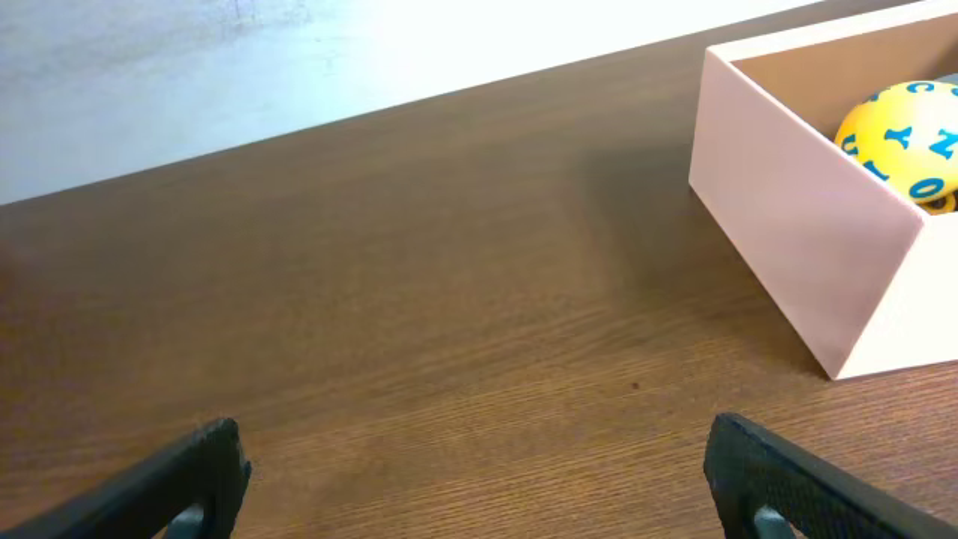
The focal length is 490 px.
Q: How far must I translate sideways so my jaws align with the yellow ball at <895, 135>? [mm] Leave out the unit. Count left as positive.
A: -216
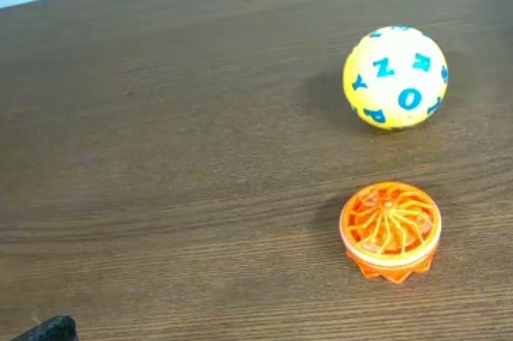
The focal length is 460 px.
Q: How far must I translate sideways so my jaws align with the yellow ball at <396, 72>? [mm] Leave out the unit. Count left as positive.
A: -54
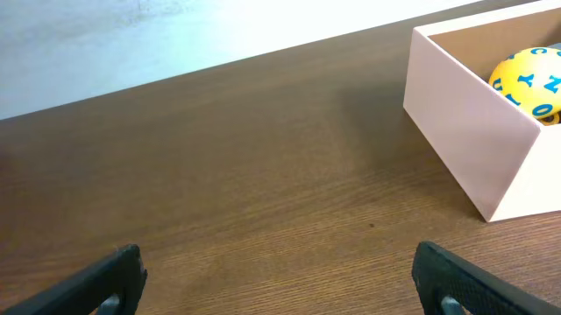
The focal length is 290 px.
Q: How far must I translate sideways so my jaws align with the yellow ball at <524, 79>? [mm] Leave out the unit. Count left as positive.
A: -216
